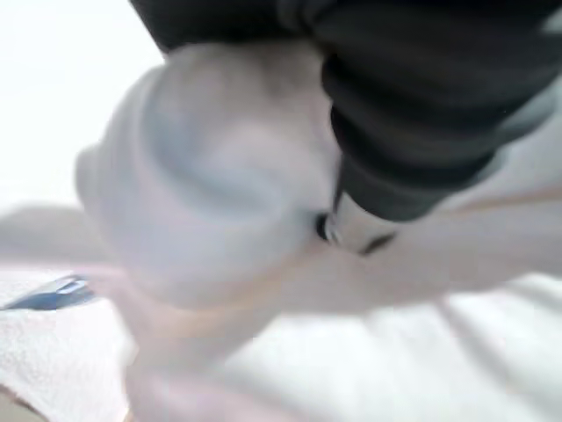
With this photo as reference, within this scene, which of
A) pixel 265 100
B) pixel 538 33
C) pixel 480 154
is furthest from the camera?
pixel 265 100

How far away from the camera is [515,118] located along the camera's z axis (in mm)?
60

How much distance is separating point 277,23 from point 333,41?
4.0 centimetres

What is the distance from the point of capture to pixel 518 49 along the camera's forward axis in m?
0.044

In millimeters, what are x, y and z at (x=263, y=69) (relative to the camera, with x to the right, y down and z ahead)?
(-8, -50, 87)

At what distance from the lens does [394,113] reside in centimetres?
6.2

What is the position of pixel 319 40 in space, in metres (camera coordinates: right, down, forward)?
(0.008, -0.047, 0.069)

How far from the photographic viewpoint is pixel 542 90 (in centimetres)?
5.3

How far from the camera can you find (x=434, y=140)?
64 mm

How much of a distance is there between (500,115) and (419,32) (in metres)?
0.029

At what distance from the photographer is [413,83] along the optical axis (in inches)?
2.16

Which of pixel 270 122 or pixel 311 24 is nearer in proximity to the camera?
pixel 311 24

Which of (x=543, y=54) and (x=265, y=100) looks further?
(x=265, y=100)

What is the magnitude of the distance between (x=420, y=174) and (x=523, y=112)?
0.025 metres

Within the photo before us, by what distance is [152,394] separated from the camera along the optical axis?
0.424 feet

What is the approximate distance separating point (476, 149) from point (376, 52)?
0.034 metres

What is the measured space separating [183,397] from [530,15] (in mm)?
158

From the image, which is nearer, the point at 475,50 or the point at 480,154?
the point at 475,50

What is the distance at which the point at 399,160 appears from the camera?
75 millimetres

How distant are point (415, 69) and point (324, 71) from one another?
0.023 metres

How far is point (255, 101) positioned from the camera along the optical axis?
93 mm

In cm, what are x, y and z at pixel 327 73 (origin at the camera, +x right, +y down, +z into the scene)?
(1.0, -3.8, 6.8)

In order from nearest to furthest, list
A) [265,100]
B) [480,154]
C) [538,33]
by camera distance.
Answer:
[538,33]
[480,154]
[265,100]
